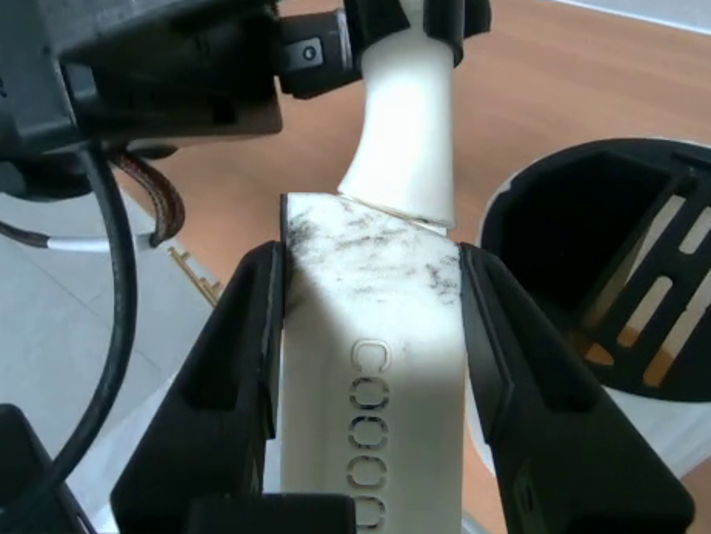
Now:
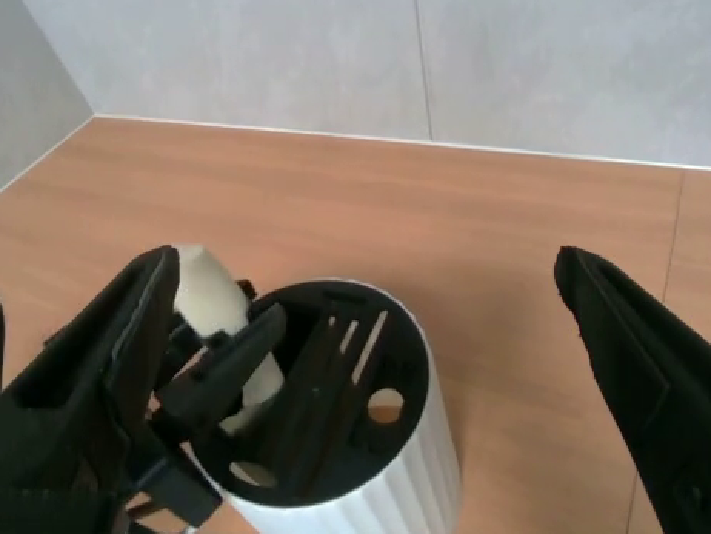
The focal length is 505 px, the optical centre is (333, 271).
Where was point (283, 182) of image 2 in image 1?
[506, 49]
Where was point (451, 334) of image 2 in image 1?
hidden
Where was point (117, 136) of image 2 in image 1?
out of view
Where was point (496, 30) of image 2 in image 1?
out of view
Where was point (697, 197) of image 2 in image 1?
out of view
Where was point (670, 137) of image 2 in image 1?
out of view
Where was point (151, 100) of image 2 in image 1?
out of view
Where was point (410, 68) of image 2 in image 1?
out of view
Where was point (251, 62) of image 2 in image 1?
out of view
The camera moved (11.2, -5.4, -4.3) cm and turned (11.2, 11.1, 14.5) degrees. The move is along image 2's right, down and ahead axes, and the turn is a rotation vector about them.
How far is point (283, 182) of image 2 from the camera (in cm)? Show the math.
Match in image 1: (506, 49)
Lens distortion: small
Corrected for the turn = (506, 49) rotated by (-11.2, -11.1, -14.5) degrees = (353, 143)
Parallax in x = 353 - 283 = 70 px
Pixels from centre = 353 - 333 = 20 px
Depth = (focal length * move right - pixels from centre * move ahead) / parallax = (505 * 11.2 - 20 * (-4.3)) / 70 = (5656 - (-86)) / 70 = 5742 / 70 = 82.0 cm
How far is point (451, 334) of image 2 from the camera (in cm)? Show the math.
Match in image 1: hidden, so can't triangulate
Depth ≈ 54.1 cm
